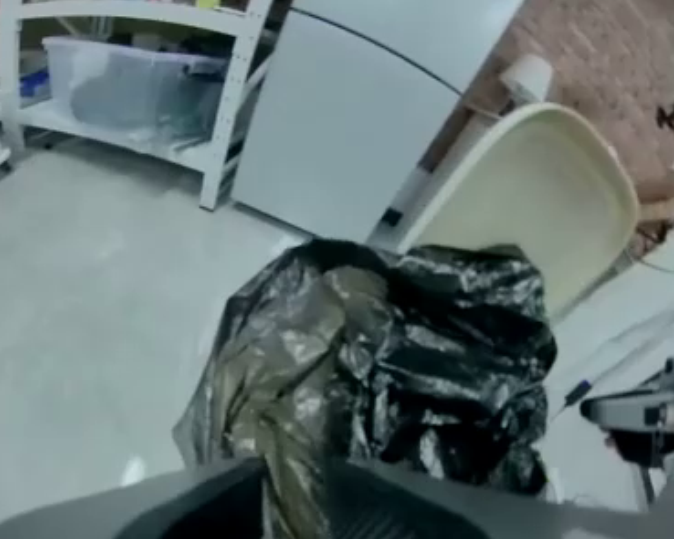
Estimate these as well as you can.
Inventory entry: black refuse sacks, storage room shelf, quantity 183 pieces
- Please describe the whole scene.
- A crumpled black plastic bag is at the gripper, above a pale floor. Behind it are a white shelf with a clear plastic bin, a tall white cabinet-like panel, and a cream-colored basin. A brick-patterned surface is visible at the upper right.
- Checking: how far is the spot at (x=534, y=198) from my camera right now? Answer in cm. A rough figure will do.
- 21cm
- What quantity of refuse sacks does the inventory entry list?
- The entry lists 183 pieces.
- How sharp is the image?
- Somewhat blurry and soft
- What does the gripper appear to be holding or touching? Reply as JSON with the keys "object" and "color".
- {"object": "crumpled plastic bag", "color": "black"}
